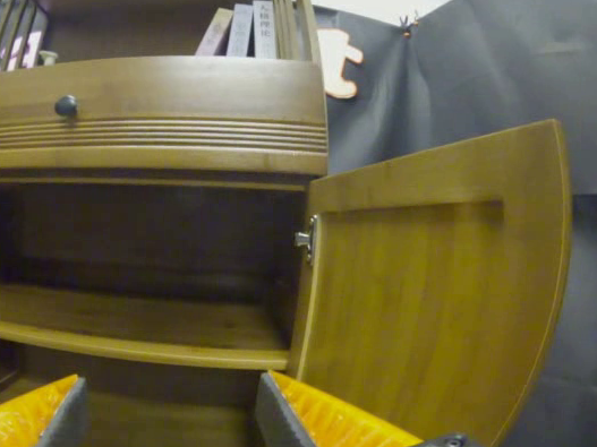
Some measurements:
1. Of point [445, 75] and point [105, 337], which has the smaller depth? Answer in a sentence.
That's point [105, 337].
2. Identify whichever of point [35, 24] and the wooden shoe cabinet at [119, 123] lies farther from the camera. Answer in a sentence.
Point [35, 24], it's more distant.
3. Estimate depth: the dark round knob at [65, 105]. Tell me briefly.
Approximately 30.4 cm.
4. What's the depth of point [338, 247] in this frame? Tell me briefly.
32.4 cm, roughly.
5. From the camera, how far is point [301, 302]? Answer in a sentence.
The depth is 39.2 cm.
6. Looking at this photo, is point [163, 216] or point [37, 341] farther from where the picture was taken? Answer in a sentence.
Point [163, 216] is the more distant one.
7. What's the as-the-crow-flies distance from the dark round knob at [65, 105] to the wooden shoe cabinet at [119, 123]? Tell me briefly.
About 6.6 cm apart.
